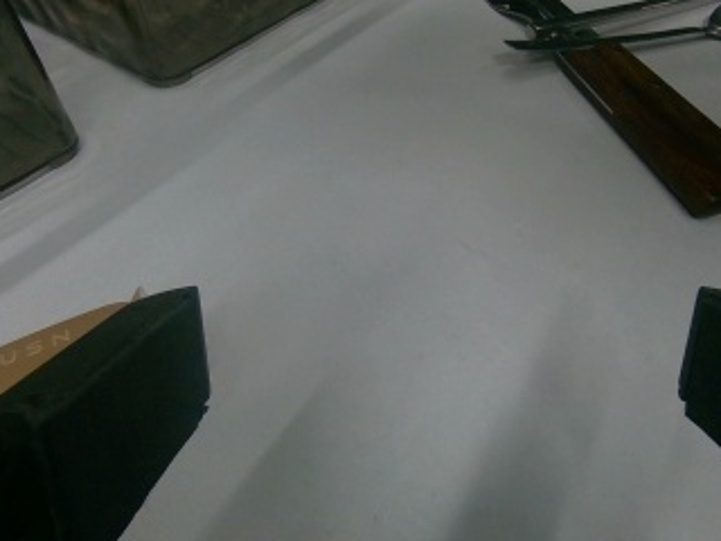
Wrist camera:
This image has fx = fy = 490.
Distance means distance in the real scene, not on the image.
| Euclidean the spot at column 586, row 217–the spot at column 93, row 300 | 6.1 inches |
| range the spot at column 395, row 285 to the spot at column 499, row 357 | 1.4 inches |
| Distance (the spot at column 154, row 512, the spot at column 32, row 366) | 1.6 inches |
